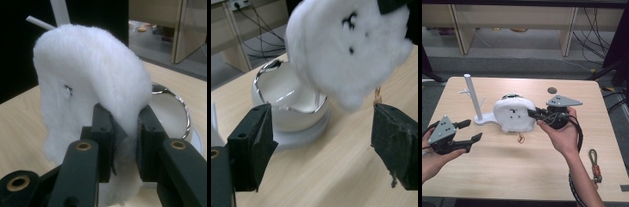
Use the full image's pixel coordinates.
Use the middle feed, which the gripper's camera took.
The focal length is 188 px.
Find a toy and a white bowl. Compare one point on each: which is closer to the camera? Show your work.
Toy: at (347, 47), depth ≈ 18.0 cm
White bowl: at (292, 97), depth ≈ 30.3 cm
Compare the depths: 18.0 < 30.3
Answer: toy
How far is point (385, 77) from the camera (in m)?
0.195
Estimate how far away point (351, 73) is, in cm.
19.0
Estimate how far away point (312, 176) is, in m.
0.281
